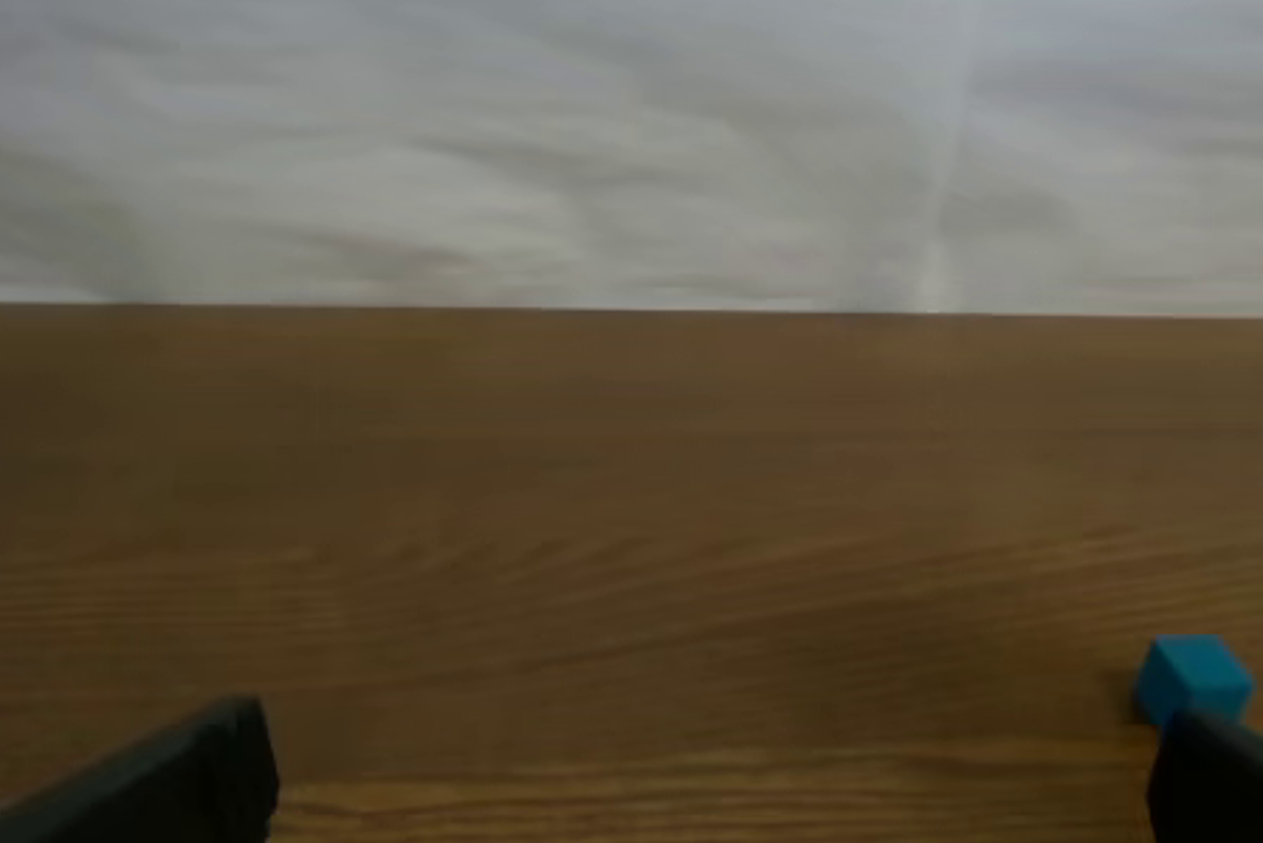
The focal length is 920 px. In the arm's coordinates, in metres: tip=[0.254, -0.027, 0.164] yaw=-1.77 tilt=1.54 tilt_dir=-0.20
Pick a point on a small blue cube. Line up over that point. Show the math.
Small blue cube: pixel (1193, 680)
Going straight down, the gripper lands: below the image
Gap right in the image ≈ 0.174 m
Gap up in the image ≈ 0.182 m
Image right, in the arm's axes = (cos(yaw), sin(yaw)) = (cos(-1.77), sin(-1.77)) = (-0.198, -0.980)
Image up, in the arm's axes = (-sin(yaw), cos(yaw)) = (0.980, -0.198)
Move = gap right × image right + gap up × image up = 0.174 × (-0.198, -0.980) + 0.182 × (0.980, -0.198) = (0.144, -0.207) m
Target = tip + move = (0.254, -0.027) + (0.144, -0.207) = (0.398, -0.234) m
Length of the move = √(0.144² + (-0.207)²) = 0.252 m
Lined up before moving (within 0.02 m)? 0.252 ≥ 0.02, so no
